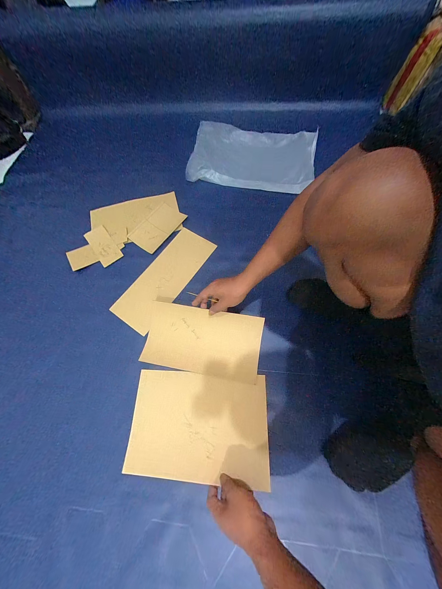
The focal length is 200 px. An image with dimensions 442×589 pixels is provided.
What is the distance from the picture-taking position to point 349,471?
411 millimetres

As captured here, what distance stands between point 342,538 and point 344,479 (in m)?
0.101

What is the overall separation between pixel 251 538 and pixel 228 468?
0.125 metres

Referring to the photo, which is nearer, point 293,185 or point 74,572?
point 74,572

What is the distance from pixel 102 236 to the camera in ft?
2.193

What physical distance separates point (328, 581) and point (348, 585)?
0.034 metres

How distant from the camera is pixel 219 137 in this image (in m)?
0.764

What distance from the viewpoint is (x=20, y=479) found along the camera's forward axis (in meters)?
0.473

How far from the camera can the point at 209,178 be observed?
736 millimetres

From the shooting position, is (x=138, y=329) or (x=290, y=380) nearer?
(x=290, y=380)

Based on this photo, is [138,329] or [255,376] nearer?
[255,376]

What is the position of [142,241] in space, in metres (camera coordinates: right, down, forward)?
(-0.256, -0.174, 0.660)

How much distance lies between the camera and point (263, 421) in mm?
449

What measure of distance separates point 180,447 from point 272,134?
3.498ft

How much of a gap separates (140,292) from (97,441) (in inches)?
15.93

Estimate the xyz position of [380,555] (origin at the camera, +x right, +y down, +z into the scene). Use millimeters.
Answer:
(292, 478, 369)

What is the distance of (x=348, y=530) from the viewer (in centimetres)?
39.7

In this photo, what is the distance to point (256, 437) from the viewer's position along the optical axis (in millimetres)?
433

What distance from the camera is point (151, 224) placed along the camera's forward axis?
26.59 inches

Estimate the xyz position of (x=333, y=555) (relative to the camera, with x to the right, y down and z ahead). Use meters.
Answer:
(0.212, 0.493, 0.381)

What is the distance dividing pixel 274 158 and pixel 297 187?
239 mm
